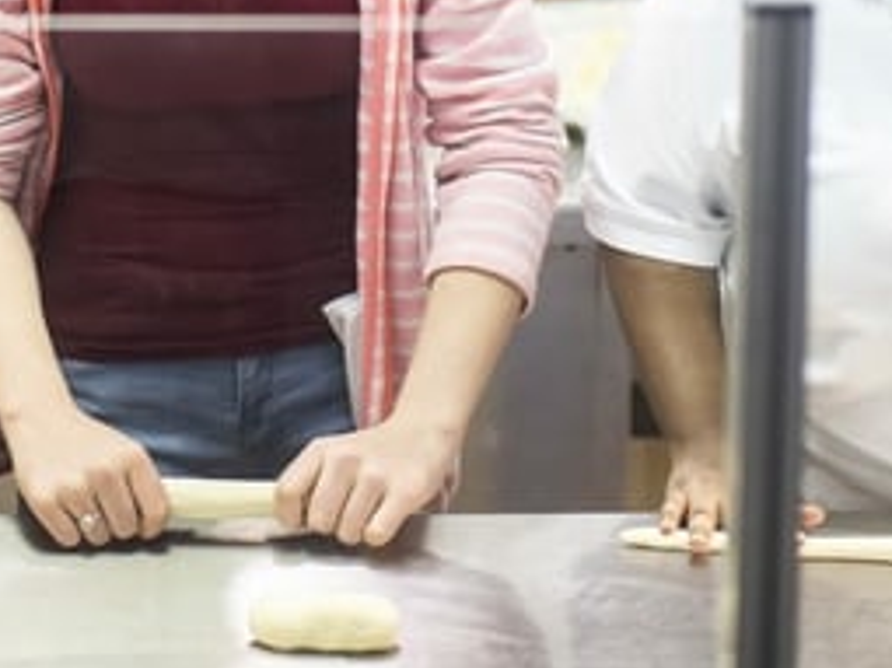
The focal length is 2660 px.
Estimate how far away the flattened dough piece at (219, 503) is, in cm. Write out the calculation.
Edges: (166, 500), (277, 500)
Actual size: about 5.5 cm
Size in the image = 277 - 166 = 111 px
Distance = focal length * actual size / size in the image = 2660 * 5.5 / 111 = 131.8 cm
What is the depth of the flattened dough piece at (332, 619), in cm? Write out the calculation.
Edges: (245, 622), (401, 625)
Actual size: about 7.0 cm
Size in the image = sqrt((401 - 245)^2 + (625 - 622)^2) = 156 px
Distance = focal length * actual size / size in the image = 2660 * 7.0 / 156 = 119.4 cm
